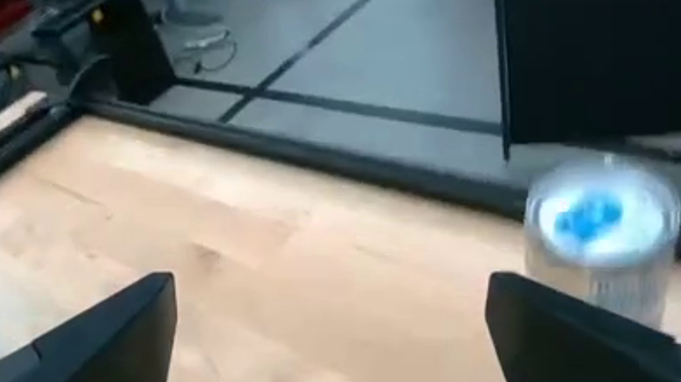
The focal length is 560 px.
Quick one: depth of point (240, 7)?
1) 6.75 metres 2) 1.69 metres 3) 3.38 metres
3
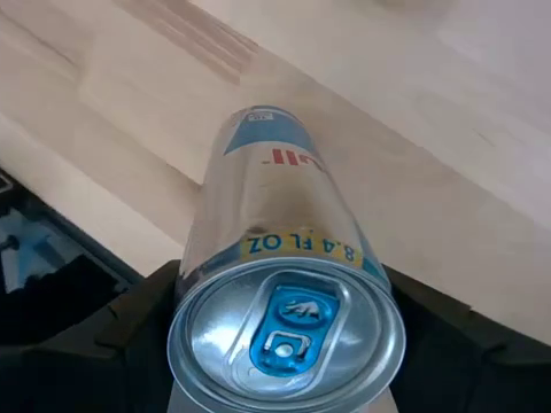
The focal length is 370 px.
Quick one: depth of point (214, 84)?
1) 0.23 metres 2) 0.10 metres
1
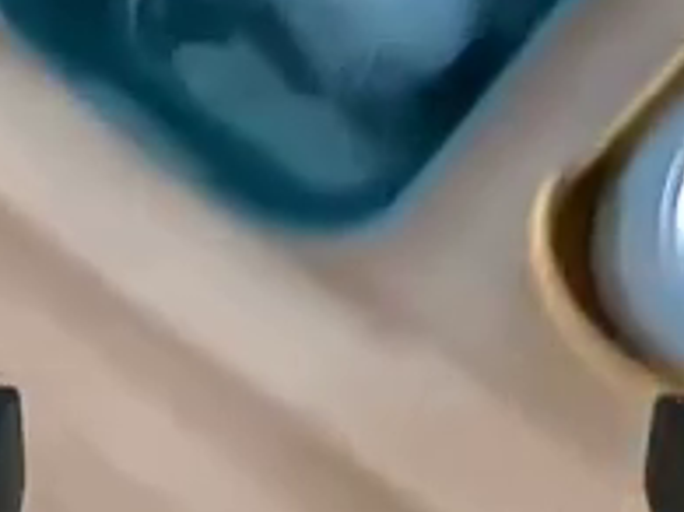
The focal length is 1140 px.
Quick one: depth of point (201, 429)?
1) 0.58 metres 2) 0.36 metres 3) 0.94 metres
2
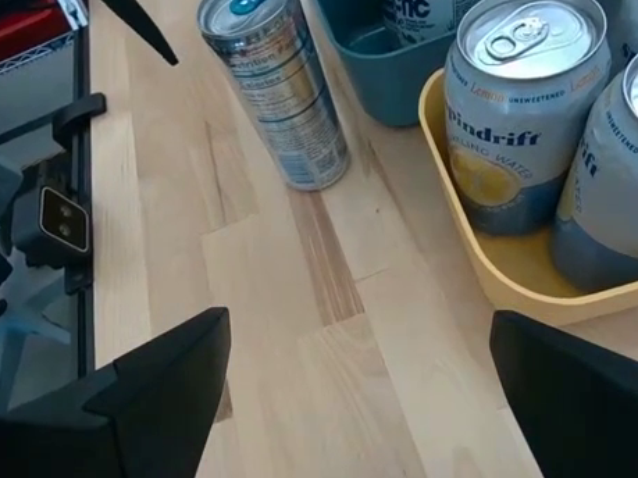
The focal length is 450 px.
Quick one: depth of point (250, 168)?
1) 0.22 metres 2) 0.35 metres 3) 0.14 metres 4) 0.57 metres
2
